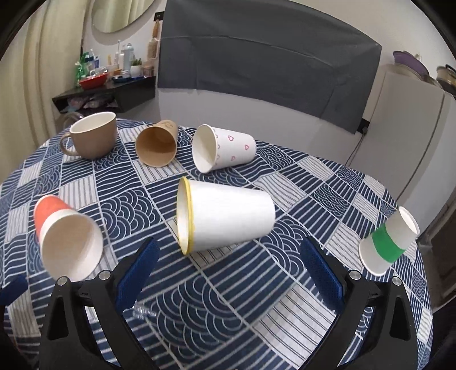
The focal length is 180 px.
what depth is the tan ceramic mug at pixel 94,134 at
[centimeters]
roughly 22.0 centimeters
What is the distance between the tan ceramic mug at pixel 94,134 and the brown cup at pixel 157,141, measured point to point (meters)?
roughly 0.118 meters
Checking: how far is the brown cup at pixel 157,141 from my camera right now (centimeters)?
roughly 27.9 centimeters
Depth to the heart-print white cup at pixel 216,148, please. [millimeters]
roughly 232 millimeters
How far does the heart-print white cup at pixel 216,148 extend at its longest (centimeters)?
roughly 10.4 centimeters
